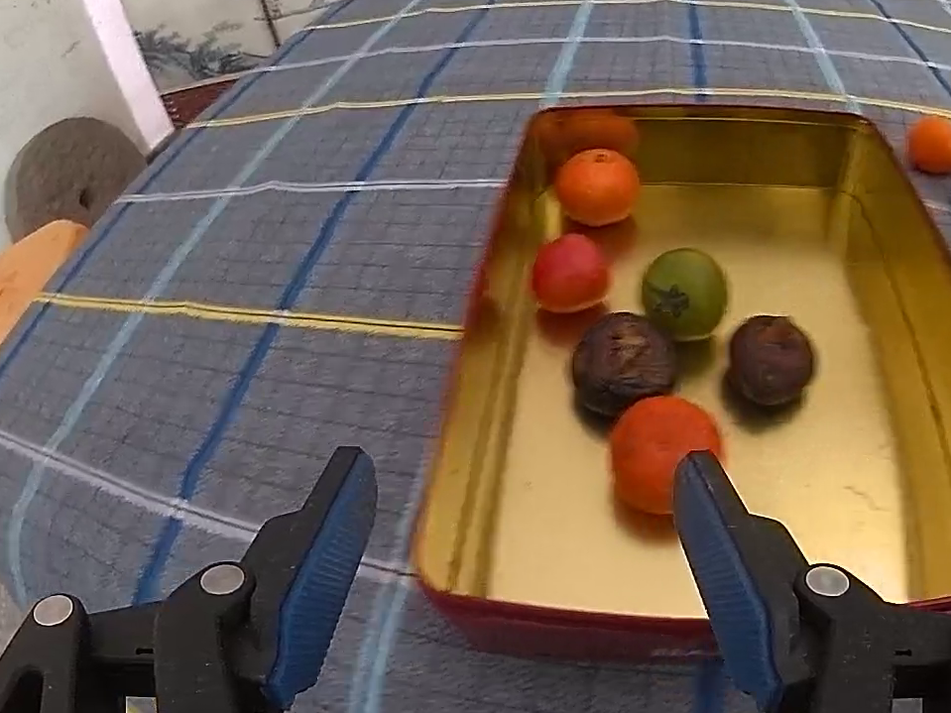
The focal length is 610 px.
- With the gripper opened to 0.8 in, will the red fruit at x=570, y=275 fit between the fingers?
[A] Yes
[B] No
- [B]
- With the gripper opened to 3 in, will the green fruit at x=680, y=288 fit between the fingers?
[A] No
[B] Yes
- [B]
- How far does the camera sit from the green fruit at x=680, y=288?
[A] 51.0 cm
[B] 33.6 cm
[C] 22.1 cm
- [C]
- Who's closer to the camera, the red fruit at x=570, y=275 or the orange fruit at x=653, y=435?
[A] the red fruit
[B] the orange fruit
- [B]
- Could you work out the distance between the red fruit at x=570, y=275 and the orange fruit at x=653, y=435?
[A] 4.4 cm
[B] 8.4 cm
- [B]
